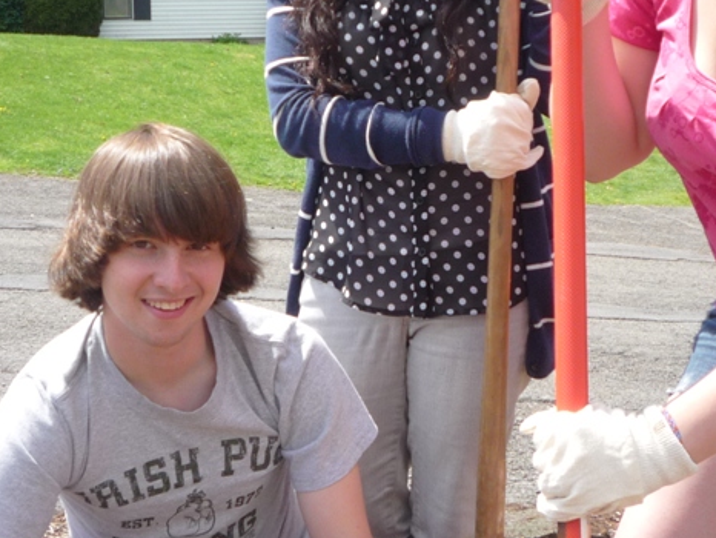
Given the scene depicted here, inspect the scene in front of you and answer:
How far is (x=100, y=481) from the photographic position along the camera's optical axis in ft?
7.89

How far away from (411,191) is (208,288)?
57cm

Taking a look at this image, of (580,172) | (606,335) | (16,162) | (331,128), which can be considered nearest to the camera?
(580,172)

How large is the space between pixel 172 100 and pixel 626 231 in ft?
24.8

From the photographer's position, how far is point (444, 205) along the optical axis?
2757 millimetres

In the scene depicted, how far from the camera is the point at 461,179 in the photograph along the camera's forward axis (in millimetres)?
2757

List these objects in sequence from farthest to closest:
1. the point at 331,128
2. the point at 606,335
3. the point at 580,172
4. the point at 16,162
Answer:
the point at 16,162 → the point at 606,335 → the point at 331,128 → the point at 580,172

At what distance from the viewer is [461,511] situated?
9.27 ft

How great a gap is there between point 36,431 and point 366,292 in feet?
2.47

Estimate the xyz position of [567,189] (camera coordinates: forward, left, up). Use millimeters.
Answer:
(2059, -318, 120)

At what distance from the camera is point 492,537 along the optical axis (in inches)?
100

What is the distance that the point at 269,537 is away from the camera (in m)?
2.60

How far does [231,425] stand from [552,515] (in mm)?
659

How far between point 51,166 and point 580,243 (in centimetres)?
1132

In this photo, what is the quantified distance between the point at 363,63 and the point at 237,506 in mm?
913

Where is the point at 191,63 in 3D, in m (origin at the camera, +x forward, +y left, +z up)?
(19.77, 2.39, 2.96)

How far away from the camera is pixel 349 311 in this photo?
2.82 metres

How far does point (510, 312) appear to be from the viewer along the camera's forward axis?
2.71 m

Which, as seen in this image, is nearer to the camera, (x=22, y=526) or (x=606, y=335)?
(x=22, y=526)

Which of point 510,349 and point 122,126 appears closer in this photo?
point 510,349

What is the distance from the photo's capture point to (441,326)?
2791 millimetres

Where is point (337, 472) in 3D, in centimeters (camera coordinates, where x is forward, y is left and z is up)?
(243, 4, -36)

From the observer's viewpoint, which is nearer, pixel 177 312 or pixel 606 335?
pixel 177 312
